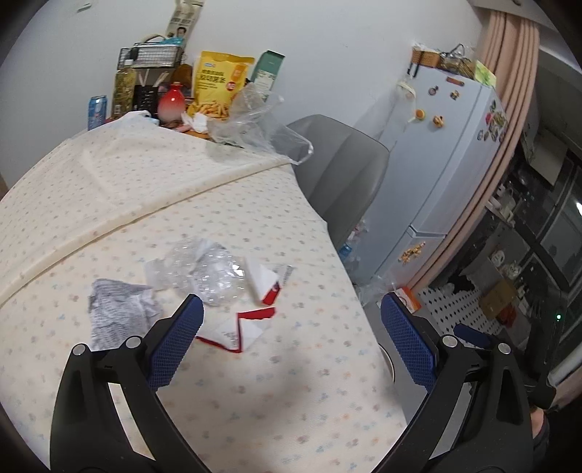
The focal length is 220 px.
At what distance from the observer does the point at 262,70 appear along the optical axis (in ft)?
2.469

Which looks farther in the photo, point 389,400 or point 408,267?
point 408,267

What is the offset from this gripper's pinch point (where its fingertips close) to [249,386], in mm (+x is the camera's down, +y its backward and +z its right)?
(102, -33, -37)

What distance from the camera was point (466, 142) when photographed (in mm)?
705

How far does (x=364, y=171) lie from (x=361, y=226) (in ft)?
2.131

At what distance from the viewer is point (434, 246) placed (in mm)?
1201

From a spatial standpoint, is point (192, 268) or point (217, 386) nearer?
point (217, 386)

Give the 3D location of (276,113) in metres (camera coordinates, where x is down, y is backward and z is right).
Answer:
(-0.572, -0.960, -0.067)

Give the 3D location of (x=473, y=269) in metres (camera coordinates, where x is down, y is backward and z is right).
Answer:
(0.458, -2.076, 2.281)

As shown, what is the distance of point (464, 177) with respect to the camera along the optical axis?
0.846 m

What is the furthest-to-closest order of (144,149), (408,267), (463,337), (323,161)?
(408,267) > (323,161) > (144,149) > (463,337)

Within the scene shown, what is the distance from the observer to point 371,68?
0.897 metres

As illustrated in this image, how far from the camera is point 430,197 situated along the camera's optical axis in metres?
0.908

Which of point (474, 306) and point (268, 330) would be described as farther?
point (474, 306)

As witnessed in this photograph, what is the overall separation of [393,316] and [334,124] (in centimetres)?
86.5

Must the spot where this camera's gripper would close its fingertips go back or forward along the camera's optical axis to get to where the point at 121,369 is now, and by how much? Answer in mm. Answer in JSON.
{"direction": "back", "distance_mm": 83}

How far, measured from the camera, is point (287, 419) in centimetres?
14.7

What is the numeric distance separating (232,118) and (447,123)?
975 millimetres

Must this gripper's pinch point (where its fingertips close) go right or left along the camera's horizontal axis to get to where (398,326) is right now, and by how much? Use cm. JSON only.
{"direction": "right", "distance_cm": 5.0}

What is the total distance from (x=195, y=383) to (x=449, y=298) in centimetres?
225.4

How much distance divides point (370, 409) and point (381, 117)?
4.347 feet

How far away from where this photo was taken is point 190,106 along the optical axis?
2.163 ft

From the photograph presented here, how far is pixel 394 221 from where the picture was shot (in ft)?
3.626

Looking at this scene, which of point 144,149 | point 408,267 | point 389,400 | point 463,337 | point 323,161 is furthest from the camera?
point 408,267

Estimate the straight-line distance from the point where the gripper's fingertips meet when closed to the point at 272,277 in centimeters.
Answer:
10.5

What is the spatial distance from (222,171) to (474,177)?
1254 mm

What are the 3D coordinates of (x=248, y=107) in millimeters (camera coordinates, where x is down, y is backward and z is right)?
(-270, -422, -91)
